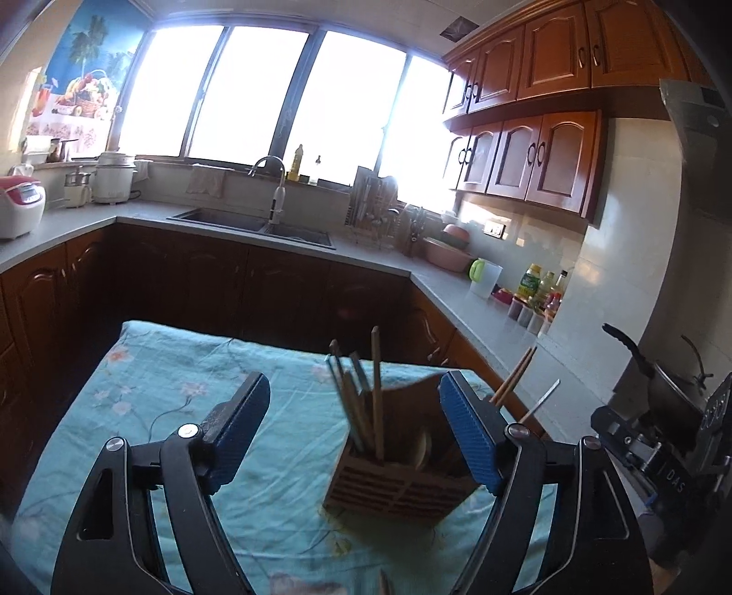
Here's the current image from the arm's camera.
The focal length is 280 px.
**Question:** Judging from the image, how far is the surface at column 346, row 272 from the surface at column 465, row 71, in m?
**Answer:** roughly 1.44 m

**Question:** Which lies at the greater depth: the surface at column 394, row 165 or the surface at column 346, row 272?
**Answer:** the surface at column 394, row 165

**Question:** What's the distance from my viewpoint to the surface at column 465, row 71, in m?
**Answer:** roughly 1.17 m

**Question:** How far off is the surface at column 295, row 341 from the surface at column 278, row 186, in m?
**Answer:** roughly 0.81 m

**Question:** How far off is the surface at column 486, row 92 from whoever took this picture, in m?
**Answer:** roughly 0.99 m

